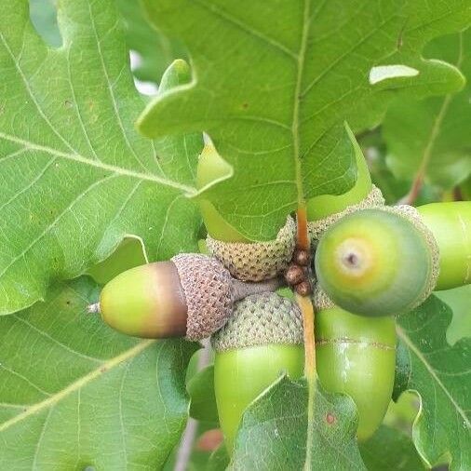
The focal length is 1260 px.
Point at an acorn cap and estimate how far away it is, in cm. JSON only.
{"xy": [261, 323], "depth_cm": 22.9}
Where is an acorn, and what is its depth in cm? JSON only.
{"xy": [174, 298], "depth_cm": 22.6}
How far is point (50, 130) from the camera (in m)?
0.247
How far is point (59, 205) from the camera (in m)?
0.247
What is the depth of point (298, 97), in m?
0.203
